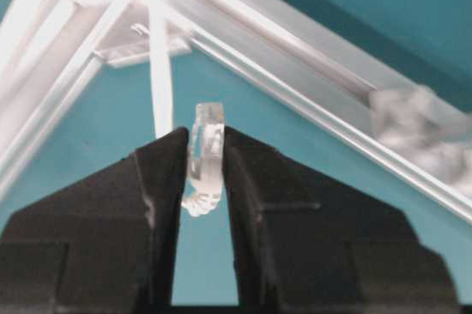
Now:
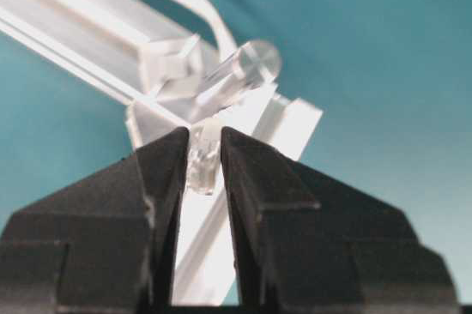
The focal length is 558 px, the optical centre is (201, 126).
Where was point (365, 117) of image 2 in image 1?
out of view
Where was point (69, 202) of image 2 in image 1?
on the gripper
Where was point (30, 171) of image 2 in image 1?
out of view
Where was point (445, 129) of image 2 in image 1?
out of view
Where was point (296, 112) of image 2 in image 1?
out of view
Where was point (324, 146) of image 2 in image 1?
out of view
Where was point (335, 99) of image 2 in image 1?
out of view
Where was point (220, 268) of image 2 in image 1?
out of view
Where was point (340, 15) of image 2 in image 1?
out of view
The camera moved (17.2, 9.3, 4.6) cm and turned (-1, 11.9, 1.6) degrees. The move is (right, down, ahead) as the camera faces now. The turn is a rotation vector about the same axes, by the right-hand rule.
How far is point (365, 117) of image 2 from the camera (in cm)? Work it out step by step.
Match in image 1: out of view, so can't triangulate
Estimated depth ≈ 22.6 cm
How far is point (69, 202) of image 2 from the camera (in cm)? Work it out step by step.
Match in image 1: it moves with the camera, so can't triangulate
Estimated depth ≈ 8.9 cm
